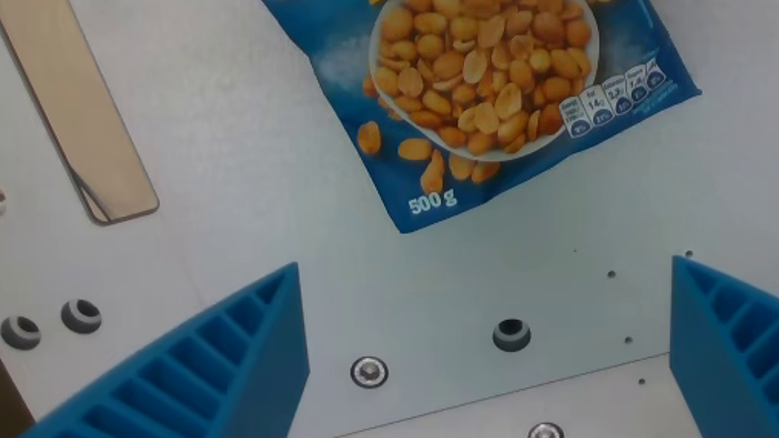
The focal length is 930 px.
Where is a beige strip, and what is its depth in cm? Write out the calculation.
Position in the image: (59, 53)
Edge pixels: (11, 50), (77, 20)
Size in the image = sqrt((77 - 11)**2 + (50 - 20)**2) = 72 px
Actual size ~ 3.0 cm
Distance = focal length * actual size / size in the image = 930 * 3.0 / 72 = 38.8 cm
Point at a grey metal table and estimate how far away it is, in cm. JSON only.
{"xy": [719, 192], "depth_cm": 41.6}
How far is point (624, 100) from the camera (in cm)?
37.2
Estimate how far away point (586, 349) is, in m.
0.448
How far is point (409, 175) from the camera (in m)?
0.392
